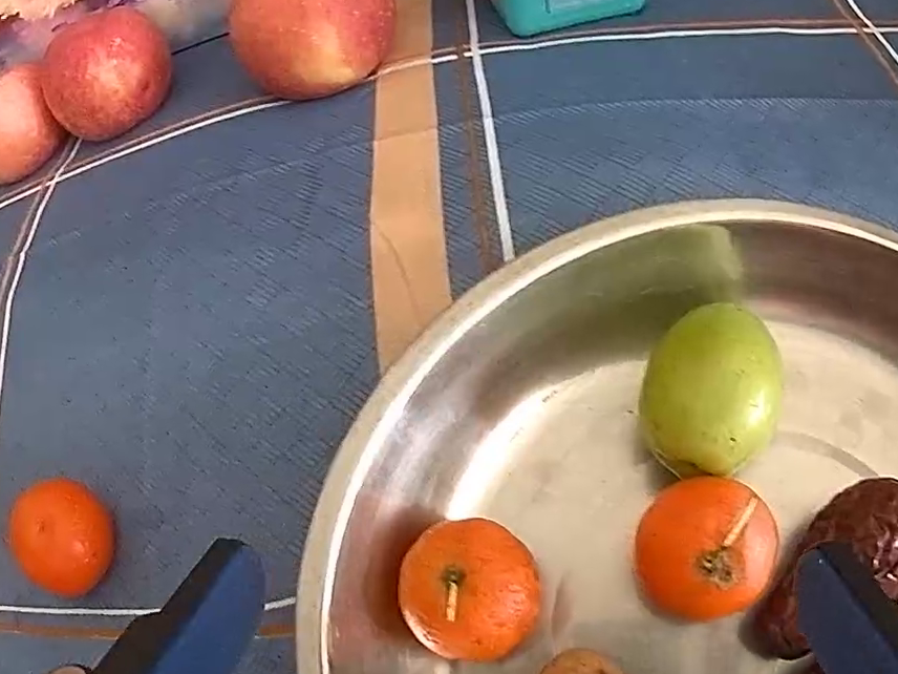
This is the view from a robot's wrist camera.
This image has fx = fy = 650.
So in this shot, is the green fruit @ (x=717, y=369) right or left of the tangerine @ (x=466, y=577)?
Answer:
right
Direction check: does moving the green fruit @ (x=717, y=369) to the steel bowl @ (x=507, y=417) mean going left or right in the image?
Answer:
left
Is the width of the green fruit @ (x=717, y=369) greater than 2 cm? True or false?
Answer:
true
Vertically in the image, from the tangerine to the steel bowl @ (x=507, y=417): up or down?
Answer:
up
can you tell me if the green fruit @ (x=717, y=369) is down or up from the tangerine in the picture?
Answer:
up
